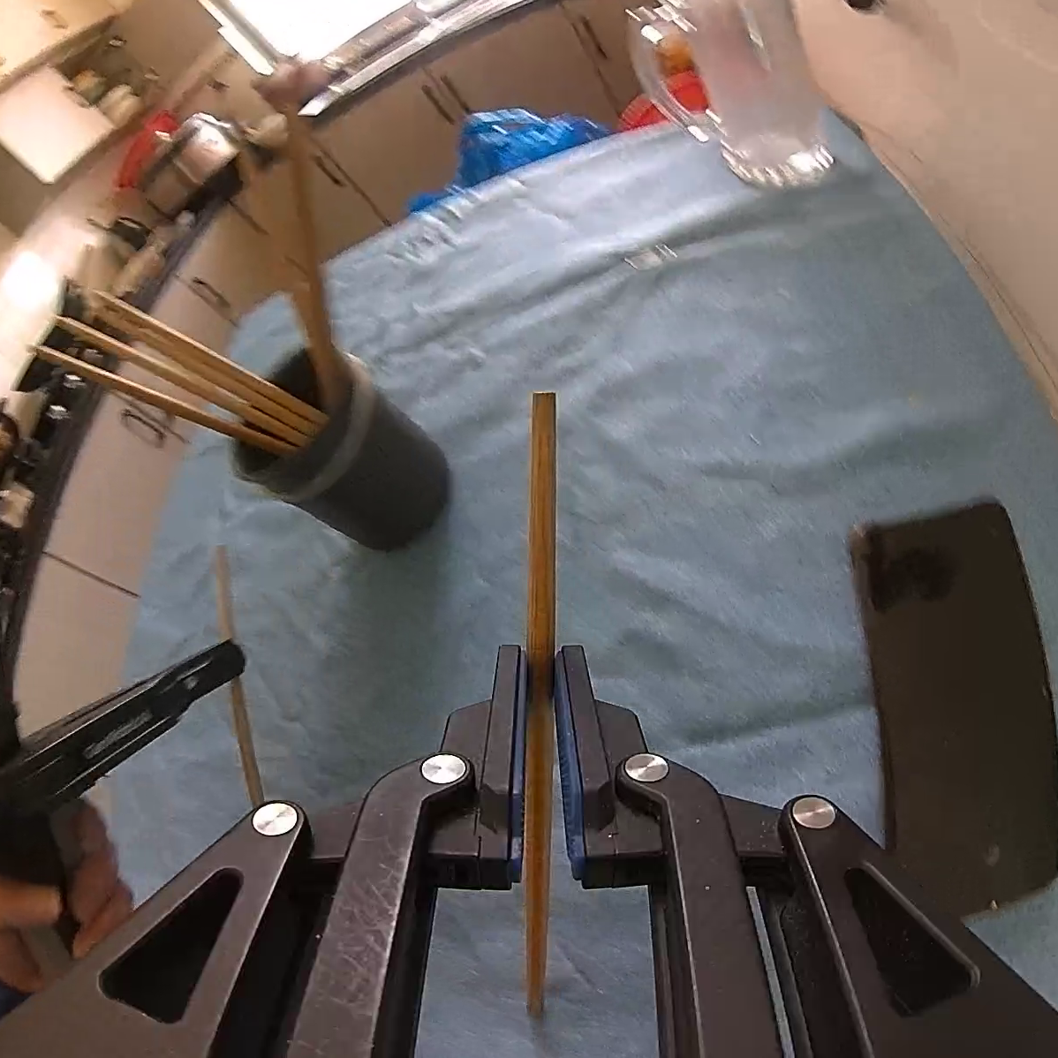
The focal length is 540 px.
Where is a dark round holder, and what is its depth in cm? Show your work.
Location: (372, 473)
Edges: (303, 510), (405, 416)
Apparent span = √((405 - 303)² + (510 - 416)²) = 139 px
Actual span ≈ 7.1 cm
Depth = focal length · actual span / apparent span = 540 · 7.1 / 139 = 27.6 cm
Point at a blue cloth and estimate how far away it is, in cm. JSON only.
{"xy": [769, 374], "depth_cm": 24.8}
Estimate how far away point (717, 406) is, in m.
0.255
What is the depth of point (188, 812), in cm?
29.6
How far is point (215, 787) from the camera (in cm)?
29.5
